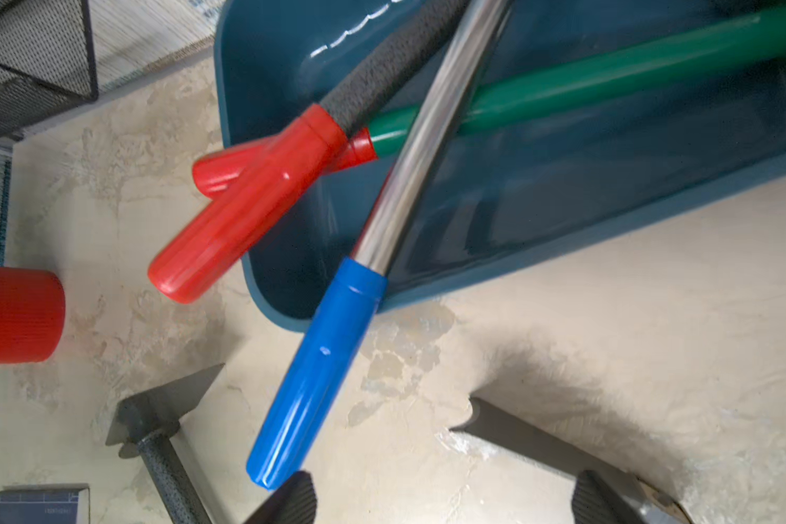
Query: If this photo were cut into a left photo and a right photo, which one, right or left, would the red grip near <239, 222> mostly fit into?
Result: Left
Query: Rejecting the object shown lower in the frame, which of the red grip near <239, 222> or the blue grip near <314, 374> would be chosen?
Result: The red grip
Query: If someone crossed the blue grip near <314, 374> over to the gripper's opposite side, would it move left or right as seen by the camera?
Result: Right
